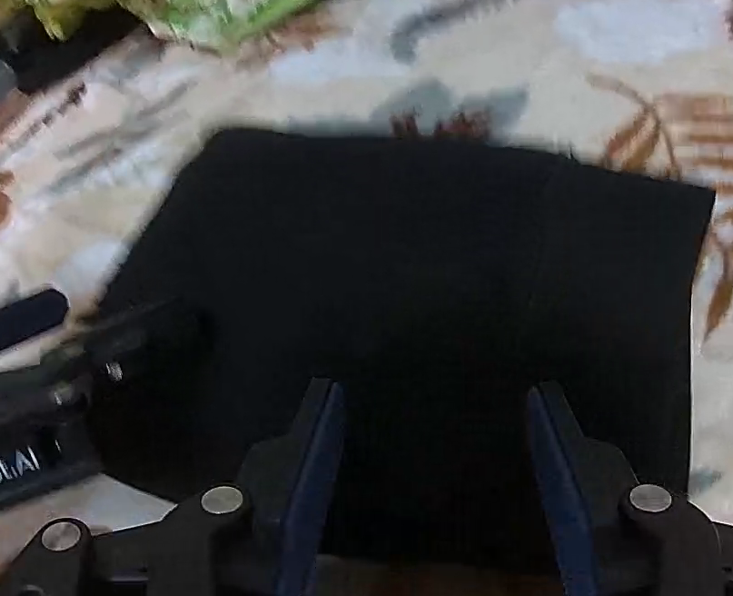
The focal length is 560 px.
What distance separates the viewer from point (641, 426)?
0.392ft

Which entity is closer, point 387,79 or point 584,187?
point 584,187

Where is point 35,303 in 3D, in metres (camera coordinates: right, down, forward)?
(-0.142, 0.005, 0.210)

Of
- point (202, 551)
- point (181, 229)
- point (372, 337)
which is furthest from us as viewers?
point (181, 229)

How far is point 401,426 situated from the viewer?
0.14 metres

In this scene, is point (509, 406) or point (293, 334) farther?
point (293, 334)

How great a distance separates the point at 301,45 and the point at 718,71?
0.29 metres

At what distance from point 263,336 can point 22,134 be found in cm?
53.2

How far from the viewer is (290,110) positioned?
342 millimetres

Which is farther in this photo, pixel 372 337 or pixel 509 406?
pixel 372 337

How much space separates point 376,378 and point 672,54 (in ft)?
0.84

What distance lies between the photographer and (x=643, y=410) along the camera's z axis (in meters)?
0.12

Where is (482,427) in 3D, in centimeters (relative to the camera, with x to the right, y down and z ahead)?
(2.8, 3.2, 13.4)

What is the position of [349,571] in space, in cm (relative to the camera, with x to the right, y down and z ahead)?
(-0.7, 8.8, 16.5)

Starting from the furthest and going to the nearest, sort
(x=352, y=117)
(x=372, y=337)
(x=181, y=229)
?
(x=352, y=117), (x=181, y=229), (x=372, y=337)

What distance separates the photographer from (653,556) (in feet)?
0.21

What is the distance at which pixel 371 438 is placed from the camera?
14.4 centimetres

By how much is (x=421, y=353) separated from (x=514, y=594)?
0.260ft

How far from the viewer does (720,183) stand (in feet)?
0.67

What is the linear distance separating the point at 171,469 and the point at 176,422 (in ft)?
0.05

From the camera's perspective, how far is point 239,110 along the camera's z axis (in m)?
0.36

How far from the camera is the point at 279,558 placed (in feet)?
0.23

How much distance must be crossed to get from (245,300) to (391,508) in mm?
79
